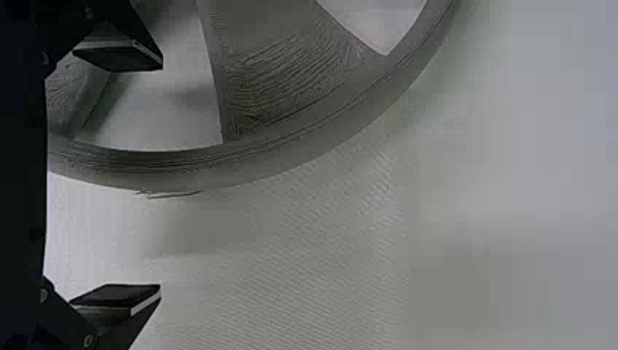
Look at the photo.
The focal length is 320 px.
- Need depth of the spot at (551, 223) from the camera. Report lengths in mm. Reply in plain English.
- It's roughly 175 millimeters from the lens.
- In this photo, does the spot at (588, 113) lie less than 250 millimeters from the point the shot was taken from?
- yep
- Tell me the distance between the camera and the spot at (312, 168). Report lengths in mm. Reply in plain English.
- Roughly 177 millimeters from the viewpoint.
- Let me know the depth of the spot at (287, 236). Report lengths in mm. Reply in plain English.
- Estimated at 173 millimeters.
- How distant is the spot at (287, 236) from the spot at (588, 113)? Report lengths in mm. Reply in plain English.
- About 189 millimeters apart.
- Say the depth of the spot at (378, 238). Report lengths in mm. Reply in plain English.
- It's roughly 173 millimeters from the lens.
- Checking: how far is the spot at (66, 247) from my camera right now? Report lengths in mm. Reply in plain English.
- Looks like 169 millimeters.
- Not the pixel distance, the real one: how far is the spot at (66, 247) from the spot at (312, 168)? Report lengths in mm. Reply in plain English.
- 141 millimeters or so.
